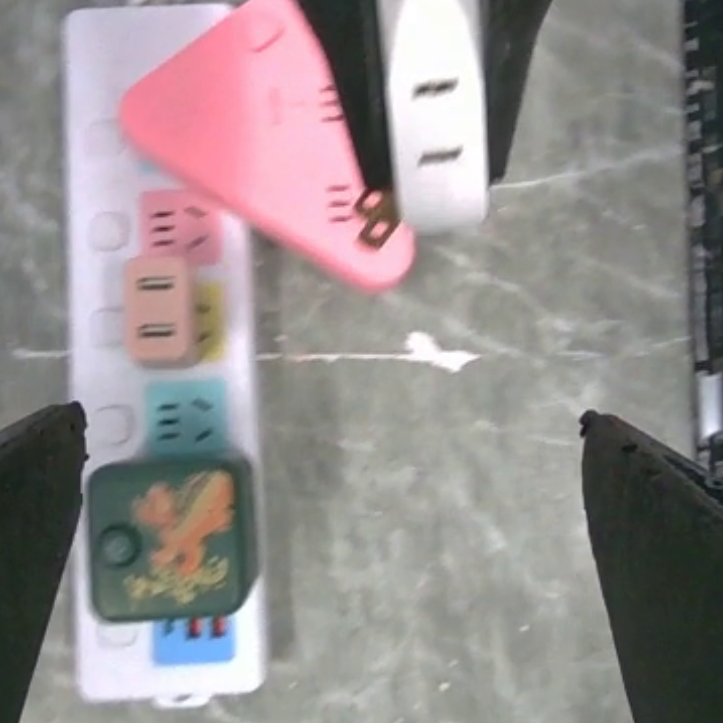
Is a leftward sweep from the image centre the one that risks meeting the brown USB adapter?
yes

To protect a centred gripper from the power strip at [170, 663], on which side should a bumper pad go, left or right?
left

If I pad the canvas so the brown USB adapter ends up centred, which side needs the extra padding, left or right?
left

